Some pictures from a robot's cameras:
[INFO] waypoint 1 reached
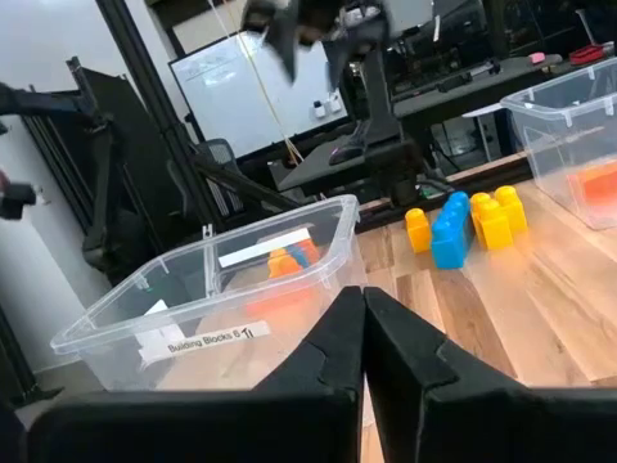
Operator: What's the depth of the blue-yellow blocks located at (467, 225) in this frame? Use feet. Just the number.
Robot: 2
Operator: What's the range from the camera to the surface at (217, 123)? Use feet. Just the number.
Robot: 12
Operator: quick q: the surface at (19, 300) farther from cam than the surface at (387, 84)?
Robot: Yes.
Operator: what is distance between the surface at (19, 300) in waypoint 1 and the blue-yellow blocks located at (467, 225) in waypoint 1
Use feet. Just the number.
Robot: 9
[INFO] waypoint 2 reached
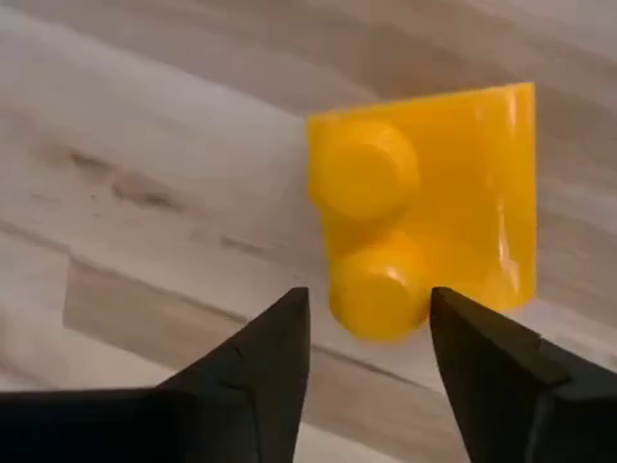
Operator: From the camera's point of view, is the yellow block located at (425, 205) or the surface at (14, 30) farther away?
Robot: surface at (14, 30)
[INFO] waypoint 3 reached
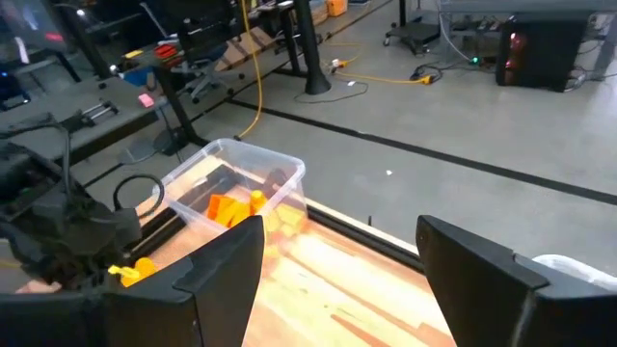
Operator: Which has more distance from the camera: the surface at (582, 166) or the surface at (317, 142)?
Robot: surface at (317, 142)
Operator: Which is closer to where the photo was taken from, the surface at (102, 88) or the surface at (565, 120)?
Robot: surface at (102, 88)
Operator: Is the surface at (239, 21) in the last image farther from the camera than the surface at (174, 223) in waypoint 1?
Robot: No.
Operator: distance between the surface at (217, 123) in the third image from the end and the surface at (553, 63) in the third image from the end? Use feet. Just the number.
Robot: 10
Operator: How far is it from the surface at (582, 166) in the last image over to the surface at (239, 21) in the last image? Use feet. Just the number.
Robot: 8
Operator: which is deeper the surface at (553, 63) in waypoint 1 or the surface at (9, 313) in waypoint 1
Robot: surface at (9, 313) in waypoint 1
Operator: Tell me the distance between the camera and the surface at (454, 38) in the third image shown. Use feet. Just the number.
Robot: 11
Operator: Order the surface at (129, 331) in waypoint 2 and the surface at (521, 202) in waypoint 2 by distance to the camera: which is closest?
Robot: surface at (521, 202) in waypoint 2
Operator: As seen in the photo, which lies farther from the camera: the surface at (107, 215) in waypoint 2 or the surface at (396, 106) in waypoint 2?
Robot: surface at (107, 215) in waypoint 2
